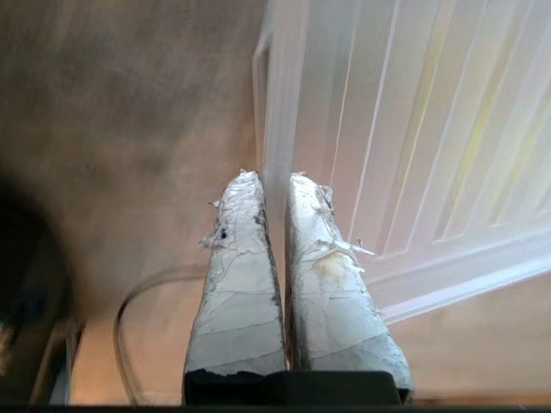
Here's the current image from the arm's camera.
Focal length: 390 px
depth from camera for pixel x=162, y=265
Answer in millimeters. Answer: That's 532 mm.
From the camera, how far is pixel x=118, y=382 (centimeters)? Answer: Close to 98.6 cm.
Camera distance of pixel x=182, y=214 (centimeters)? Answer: Around 44.5 cm.
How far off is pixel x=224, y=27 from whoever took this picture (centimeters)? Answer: The camera is 27.8 cm from pixel x=224, y=27.
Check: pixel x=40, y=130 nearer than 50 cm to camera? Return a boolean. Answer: true
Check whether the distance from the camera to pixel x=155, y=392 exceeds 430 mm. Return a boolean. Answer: true
